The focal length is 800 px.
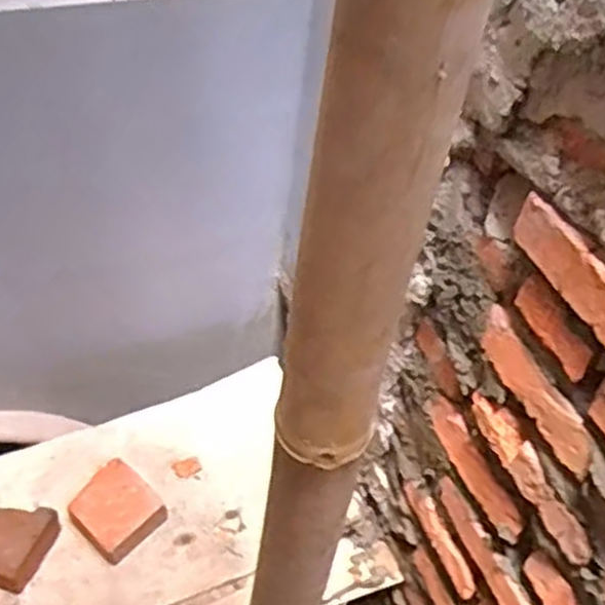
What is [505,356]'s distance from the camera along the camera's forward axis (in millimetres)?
758

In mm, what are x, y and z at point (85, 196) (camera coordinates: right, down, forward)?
(-304, -148, 1120)

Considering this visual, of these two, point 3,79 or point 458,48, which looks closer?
point 458,48

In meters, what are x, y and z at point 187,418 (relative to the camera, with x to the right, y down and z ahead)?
(-0.167, 0.168, 1.154)

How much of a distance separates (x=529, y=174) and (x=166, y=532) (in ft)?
2.207

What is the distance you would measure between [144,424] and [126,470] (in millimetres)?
105

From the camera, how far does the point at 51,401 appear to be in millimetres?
1271

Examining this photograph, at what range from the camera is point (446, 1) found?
337 mm

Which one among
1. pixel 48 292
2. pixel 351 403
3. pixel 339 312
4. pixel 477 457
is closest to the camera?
pixel 339 312

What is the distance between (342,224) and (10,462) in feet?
2.780

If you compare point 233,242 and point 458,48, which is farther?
point 233,242

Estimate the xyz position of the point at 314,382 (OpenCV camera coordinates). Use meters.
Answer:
(0.007, 0.051, 0.507)

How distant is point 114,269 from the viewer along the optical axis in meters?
1.215

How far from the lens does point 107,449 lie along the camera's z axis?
1.120 metres

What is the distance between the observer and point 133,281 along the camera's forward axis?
123.1 cm

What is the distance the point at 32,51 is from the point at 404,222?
63.2 cm

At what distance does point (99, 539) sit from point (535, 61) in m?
0.745

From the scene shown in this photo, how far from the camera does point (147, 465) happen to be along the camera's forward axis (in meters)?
1.104

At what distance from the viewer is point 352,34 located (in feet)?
1.168

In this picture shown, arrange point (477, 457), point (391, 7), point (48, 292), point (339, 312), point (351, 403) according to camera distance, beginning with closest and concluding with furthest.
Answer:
point (391, 7) < point (339, 312) < point (351, 403) < point (477, 457) < point (48, 292)

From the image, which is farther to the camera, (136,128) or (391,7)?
(136,128)

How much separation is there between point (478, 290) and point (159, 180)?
540mm

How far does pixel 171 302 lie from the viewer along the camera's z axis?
1256mm
